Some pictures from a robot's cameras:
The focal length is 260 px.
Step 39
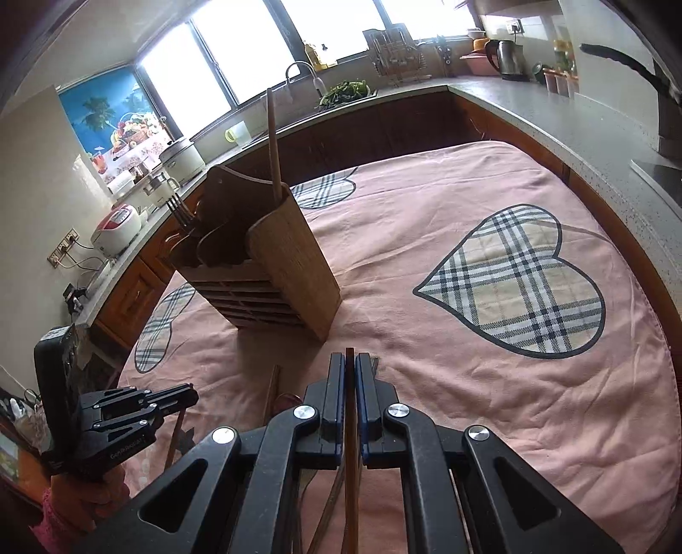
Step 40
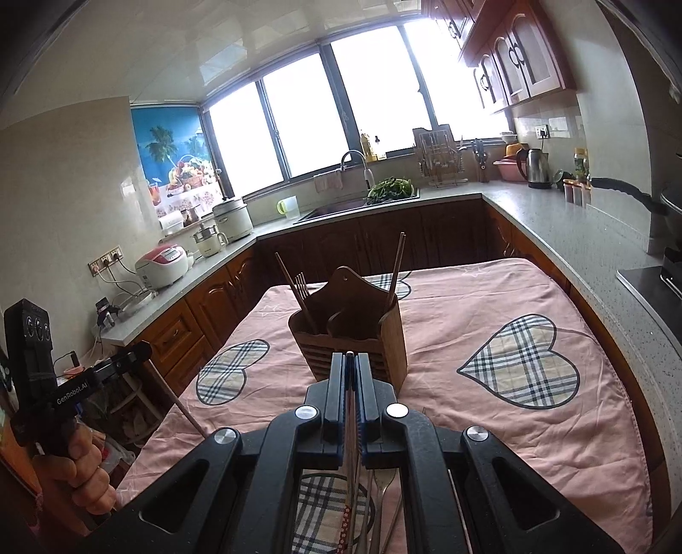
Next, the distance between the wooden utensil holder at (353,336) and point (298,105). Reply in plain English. They're about 228.7 cm apart.
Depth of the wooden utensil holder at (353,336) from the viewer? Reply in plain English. Looks like 35.7 cm.
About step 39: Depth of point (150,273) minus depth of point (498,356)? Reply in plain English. Point (150,273) is 79.8 cm farther back.
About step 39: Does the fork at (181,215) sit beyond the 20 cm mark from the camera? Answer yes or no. yes
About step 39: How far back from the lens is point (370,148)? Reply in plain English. It's about 118.8 cm away.
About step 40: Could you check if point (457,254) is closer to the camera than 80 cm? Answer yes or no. no
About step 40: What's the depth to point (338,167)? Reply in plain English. 202.5 cm, roughly.
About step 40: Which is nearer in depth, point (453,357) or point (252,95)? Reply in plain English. Point (453,357) is in front.
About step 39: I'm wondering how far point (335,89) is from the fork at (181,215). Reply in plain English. Looks like 146.5 cm.
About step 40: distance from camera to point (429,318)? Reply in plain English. About 51.3 cm from the camera.
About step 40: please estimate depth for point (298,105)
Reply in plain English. Estimated at 184.1 cm.
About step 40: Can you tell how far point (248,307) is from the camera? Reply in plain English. Looks like 156.7 cm.
